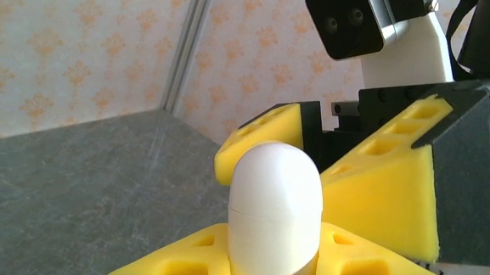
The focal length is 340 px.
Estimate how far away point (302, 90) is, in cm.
76.5
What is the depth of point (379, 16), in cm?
15.5
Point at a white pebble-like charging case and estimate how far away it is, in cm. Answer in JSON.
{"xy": [273, 213], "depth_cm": 6.7}
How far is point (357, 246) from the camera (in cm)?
7.5
